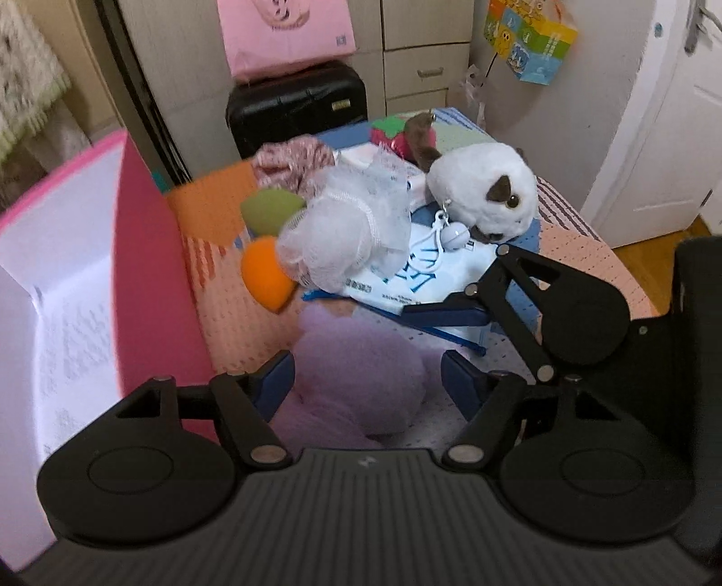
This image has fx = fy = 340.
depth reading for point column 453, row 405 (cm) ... 19
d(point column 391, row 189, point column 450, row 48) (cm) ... 109
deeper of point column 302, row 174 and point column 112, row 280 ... point column 302, row 174
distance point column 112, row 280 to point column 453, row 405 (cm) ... 19
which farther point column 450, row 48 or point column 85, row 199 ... point column 450, row 48
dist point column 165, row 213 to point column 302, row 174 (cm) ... 13
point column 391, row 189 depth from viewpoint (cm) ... 20
